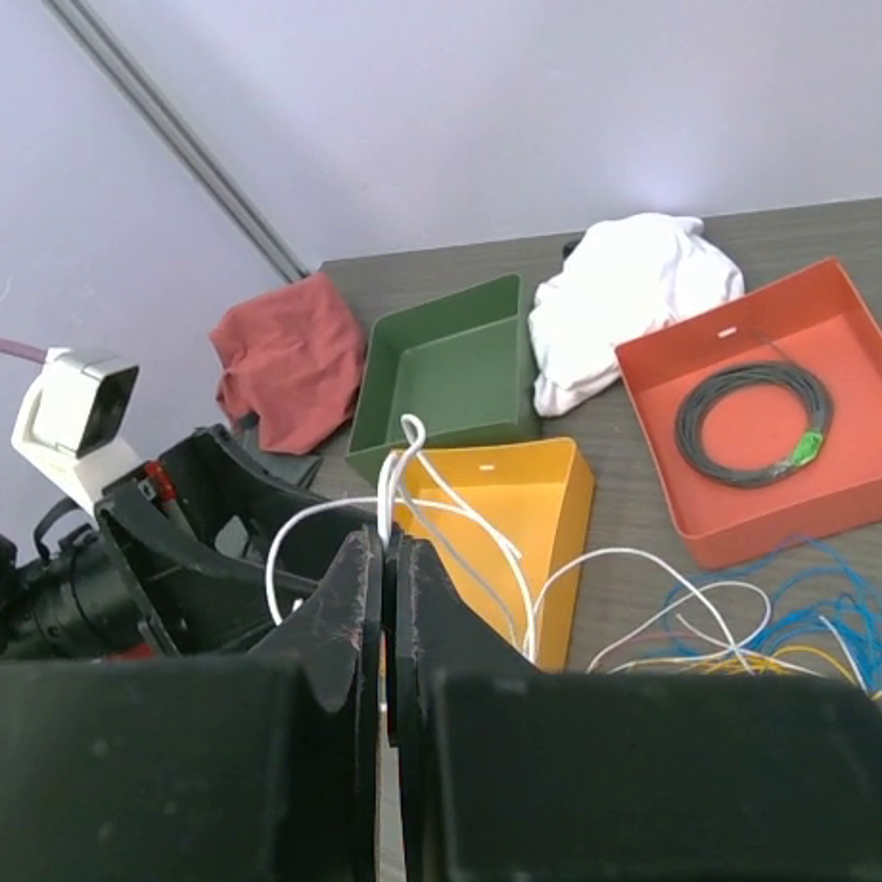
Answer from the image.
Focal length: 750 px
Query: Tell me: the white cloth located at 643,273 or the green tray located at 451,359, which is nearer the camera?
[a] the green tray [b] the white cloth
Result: b
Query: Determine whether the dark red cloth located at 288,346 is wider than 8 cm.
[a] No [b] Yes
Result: b
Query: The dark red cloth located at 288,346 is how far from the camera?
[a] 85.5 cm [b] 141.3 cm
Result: a
